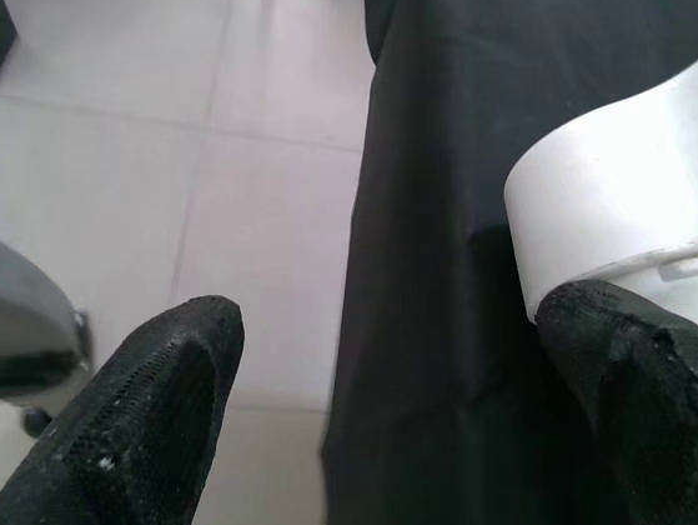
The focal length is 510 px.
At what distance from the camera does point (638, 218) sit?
9.5cm

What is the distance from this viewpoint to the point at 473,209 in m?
0.16

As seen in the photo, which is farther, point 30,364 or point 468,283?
point 30,364

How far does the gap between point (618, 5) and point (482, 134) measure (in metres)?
0.15

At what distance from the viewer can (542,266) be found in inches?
4.38

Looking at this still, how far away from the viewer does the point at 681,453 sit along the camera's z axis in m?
0.06

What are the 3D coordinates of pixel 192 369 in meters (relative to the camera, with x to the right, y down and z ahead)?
(-0.024, 0.017, 0.079)

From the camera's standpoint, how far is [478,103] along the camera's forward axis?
0.628ft

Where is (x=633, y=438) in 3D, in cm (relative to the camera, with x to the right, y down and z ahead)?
(4.2, 2.6, 7.4)

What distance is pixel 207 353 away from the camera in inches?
3.34

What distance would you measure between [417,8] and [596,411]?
20.6 centimetres

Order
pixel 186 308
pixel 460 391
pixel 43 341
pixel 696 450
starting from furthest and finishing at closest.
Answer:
1. pixel 43 341
2. pixel 460 391
3. pixel 186 308
4. pixel 696 450

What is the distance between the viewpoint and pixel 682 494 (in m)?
0.07

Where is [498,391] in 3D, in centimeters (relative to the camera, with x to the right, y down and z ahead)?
(3.8, 3.3, 12.7)

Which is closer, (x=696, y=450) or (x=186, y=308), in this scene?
(x=696, y=450)

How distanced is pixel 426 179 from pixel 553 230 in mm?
69

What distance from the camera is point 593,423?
85 mm

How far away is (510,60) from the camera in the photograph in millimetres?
211

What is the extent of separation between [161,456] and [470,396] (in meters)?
0.08

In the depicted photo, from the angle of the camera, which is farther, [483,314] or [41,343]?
[41,343]

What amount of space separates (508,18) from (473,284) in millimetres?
149

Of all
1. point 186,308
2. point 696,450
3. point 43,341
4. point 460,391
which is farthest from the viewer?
point 43,341

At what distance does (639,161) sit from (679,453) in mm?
63
